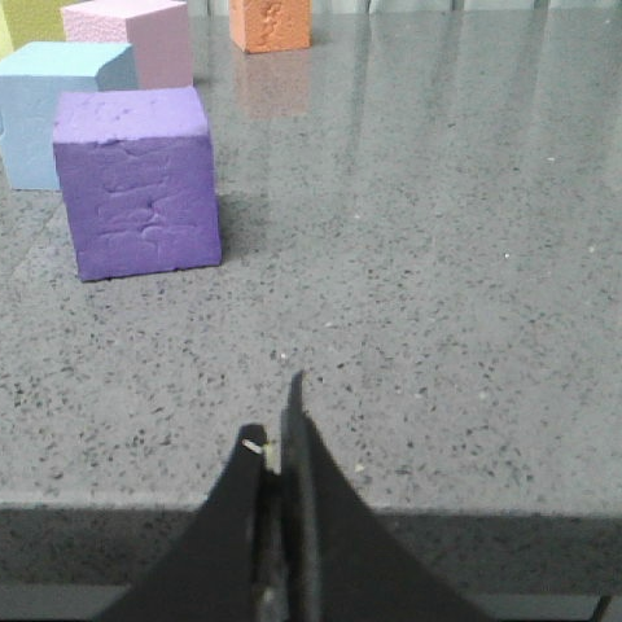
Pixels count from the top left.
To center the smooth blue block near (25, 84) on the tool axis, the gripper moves 12.1 cm to the left and 5.7 cm up.
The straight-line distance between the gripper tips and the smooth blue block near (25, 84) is 26.4 cm.
